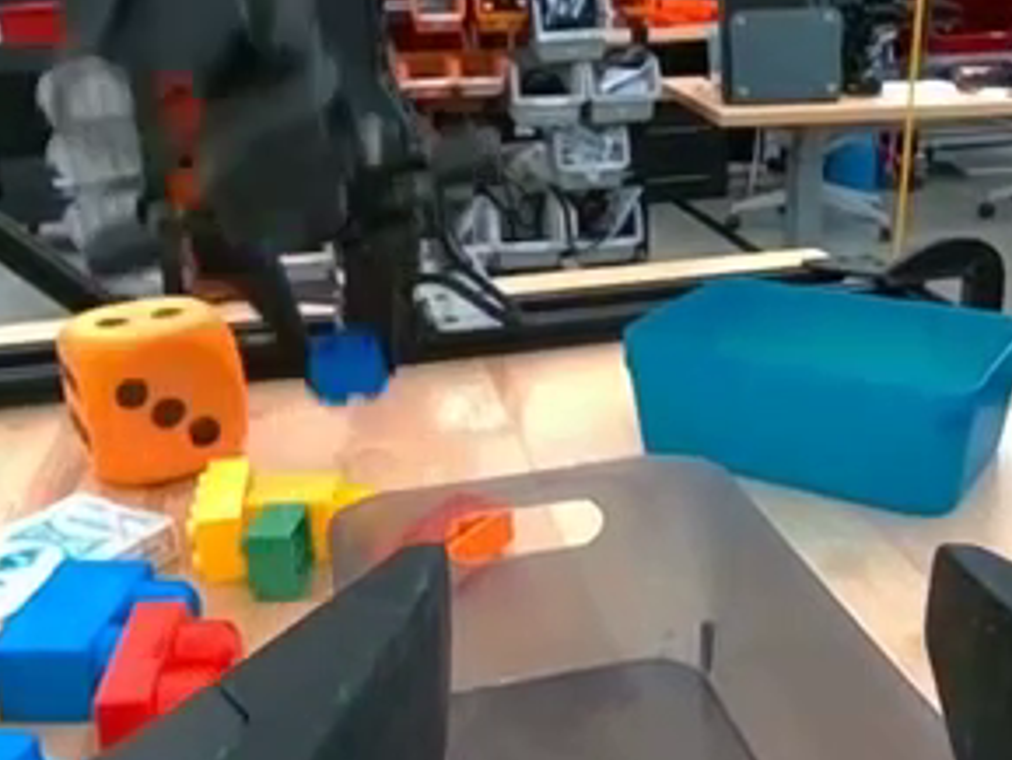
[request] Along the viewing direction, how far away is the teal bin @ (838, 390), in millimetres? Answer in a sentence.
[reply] The distance between the lens and the teal bin @ (838, 390) is 527 millimetres.
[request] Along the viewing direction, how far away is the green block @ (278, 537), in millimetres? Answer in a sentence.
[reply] The distance between the lens and the green block @ (278, 537) is 467 millimetres.
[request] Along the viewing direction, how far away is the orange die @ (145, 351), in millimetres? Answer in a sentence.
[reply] The distance between the lens and the orange die @ (145, 351) is 562 millimetres.
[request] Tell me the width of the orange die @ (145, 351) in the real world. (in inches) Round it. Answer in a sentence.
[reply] The orange die @ (145, 351) measures 3 inches across.
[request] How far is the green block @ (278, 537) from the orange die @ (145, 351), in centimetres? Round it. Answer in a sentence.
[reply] Going straight from the green block @ (278, 537) to the orange die @ (145, 351) covers 15 centimetres.
